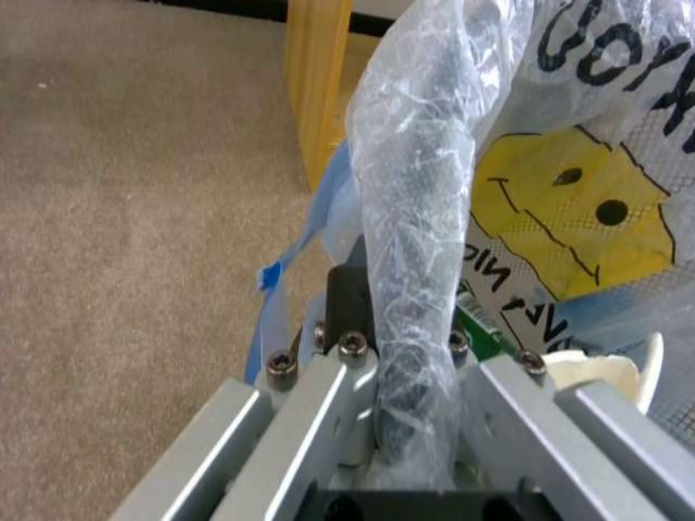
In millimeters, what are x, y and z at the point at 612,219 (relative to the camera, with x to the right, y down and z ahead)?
(141, -16, 193)

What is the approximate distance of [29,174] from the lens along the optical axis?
55.7 cm

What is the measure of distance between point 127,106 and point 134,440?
0.53 metres

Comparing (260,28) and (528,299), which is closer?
(528,299)

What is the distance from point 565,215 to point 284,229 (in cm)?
48.2

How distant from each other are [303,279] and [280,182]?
7.38 inches

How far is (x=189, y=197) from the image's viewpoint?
610mm

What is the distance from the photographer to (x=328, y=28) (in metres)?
0.56

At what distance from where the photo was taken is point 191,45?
2.897ft

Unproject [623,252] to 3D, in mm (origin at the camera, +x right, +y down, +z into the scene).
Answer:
(150, -2, 197)

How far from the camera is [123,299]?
47.9 cm

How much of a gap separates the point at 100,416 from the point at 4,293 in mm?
195

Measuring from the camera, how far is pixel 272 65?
0.93 m

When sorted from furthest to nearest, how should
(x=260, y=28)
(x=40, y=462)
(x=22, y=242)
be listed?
1. (x=260, y=28)
2. (x=22, y=242)
3. (x=40, y=462)

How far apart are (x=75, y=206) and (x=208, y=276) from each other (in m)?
0.23

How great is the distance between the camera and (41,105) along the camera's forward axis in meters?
0.65

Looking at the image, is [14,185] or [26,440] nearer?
[26,440]

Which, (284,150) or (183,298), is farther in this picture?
(284,150)

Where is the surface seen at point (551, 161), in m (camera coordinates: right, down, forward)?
(0.108, -0.039, 0.192)

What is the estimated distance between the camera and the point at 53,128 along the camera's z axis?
622 millimetres

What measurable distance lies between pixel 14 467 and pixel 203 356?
194 mm

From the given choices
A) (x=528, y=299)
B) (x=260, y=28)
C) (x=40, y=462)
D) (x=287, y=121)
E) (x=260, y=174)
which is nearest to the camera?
(x=528, y=299)

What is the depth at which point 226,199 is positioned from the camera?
24.73 inches
